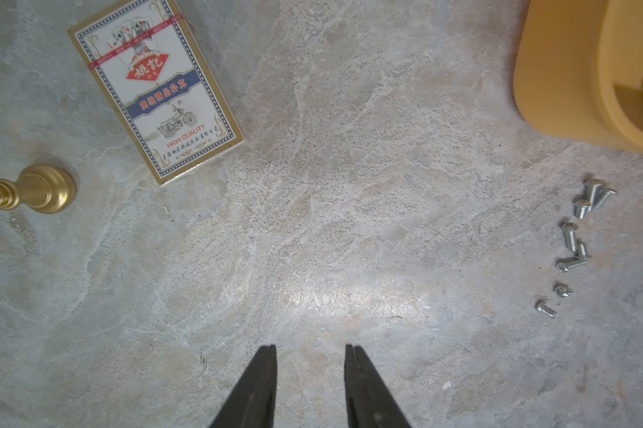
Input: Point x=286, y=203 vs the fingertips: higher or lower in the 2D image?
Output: Higher.
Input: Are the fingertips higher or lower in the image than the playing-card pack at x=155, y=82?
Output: Lower.
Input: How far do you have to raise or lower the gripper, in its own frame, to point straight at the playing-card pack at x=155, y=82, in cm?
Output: 8.0 cm up.
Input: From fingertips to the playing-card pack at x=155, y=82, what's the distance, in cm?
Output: About 15.2 cm.
